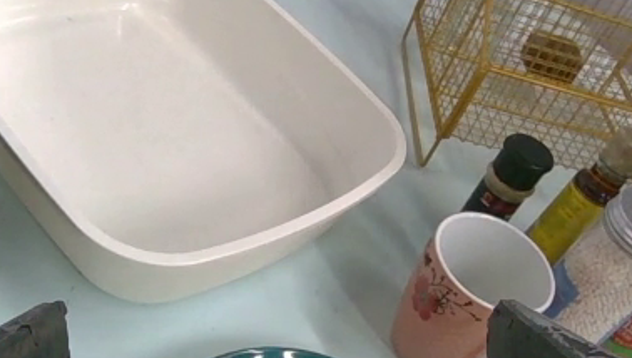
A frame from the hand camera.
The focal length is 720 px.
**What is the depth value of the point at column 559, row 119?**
About 790 mm.

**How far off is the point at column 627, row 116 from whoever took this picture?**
About 837 mm.

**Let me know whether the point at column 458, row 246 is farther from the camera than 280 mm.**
Yes.

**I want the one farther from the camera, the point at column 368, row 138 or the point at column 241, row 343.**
The point at column 368, row 138.

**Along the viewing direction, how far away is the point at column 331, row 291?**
About 526 mm.

